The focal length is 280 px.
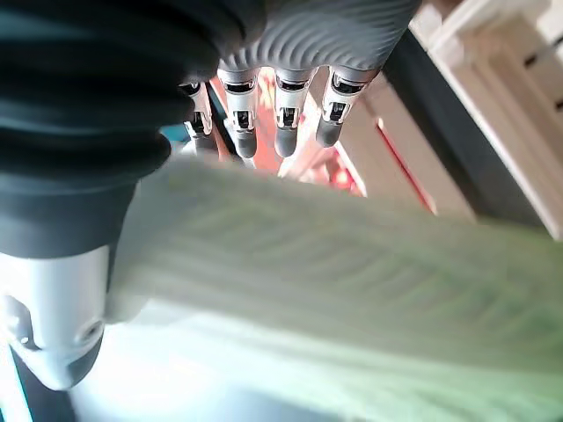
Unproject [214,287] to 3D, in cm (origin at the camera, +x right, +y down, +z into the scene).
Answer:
(-2.0, 2.4, 10.4)

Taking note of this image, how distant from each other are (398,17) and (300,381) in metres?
0.129

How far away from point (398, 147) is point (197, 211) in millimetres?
419

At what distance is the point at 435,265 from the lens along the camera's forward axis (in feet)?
0.426

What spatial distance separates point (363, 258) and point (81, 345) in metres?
0.106

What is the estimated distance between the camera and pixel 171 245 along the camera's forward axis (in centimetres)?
10.4

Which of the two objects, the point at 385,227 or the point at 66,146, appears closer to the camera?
the point at 66,146

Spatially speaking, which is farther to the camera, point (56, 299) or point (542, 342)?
point (542, 342)

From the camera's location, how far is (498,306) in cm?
12.8

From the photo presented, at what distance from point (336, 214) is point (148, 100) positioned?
0.092 m

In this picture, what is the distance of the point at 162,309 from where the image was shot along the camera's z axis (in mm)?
98

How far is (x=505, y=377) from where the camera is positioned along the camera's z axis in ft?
0.377

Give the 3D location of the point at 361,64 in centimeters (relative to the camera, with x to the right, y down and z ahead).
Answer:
(3.2, -5.5, 9.6)

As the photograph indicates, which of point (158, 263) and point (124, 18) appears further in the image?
point (158, 263)

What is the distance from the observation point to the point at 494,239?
0.143 meters

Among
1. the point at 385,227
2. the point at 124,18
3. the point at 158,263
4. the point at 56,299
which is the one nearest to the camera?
the point at 124,18

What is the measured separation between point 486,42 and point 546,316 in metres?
0.431

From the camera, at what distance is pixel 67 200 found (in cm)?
5.3

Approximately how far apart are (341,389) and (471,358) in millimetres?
54

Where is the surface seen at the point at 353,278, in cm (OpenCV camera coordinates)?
(3.6, 2.3, 11.8)

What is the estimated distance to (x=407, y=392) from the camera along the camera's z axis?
0.420ft

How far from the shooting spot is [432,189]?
0.429 meters

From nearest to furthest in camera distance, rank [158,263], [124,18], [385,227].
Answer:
[124,18]
[158,263]
[385,227]
